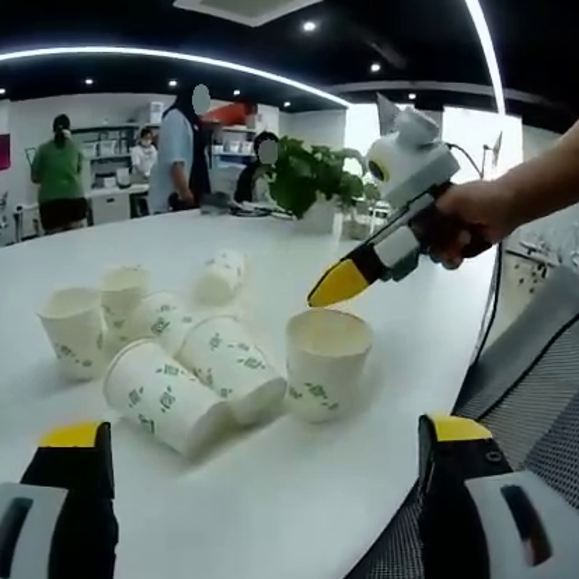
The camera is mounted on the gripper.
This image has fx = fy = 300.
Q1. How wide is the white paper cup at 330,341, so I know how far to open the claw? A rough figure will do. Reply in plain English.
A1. My estimate is 0.06 m.

